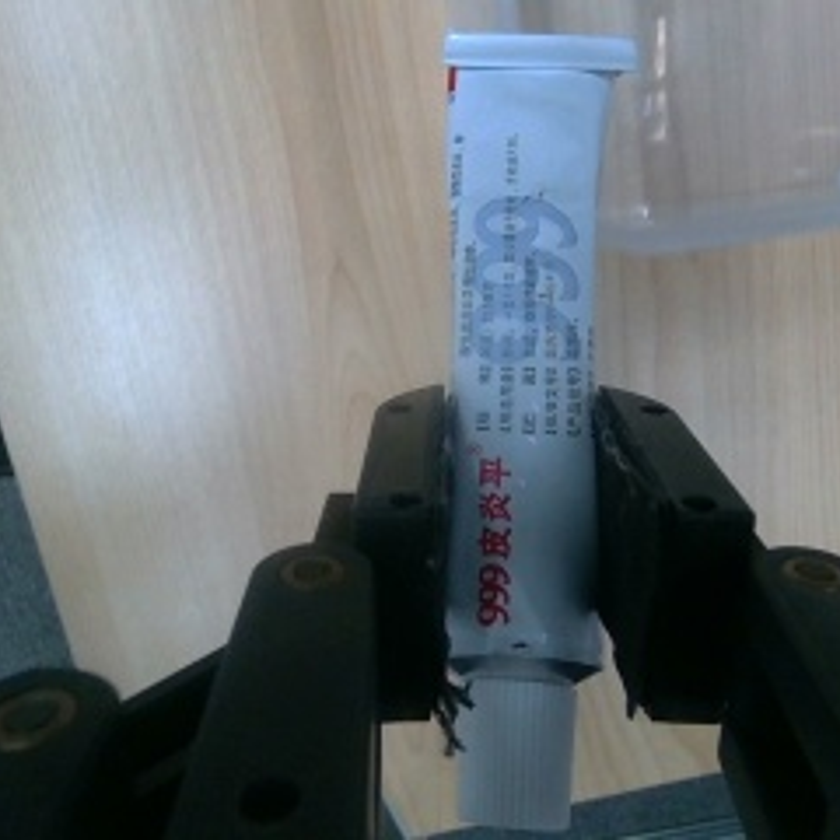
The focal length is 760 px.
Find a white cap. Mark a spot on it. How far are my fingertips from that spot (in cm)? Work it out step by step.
Where the fingertips would meet: at (503, 463), depth ≈ 11.2 cm
White cap: at (519, 722), depth ≈ 9.2 cm
Forward = object depth − fingertip depth = 9.2 − 11.2 = -2.0 cm
Right of the fingertips ≈ 0.0 cm
Down from the fingertips ≈ 3.0 cm
Straight-line distance = √(forward² + right² + down²) = √((-2.0)² + 0.0² + 3.0²) = 3.6 cm
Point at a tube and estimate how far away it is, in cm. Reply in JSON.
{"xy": [530, 78], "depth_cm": 10.4}
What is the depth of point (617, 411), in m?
0.098
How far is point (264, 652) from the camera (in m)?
0.061
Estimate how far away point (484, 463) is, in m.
0.096
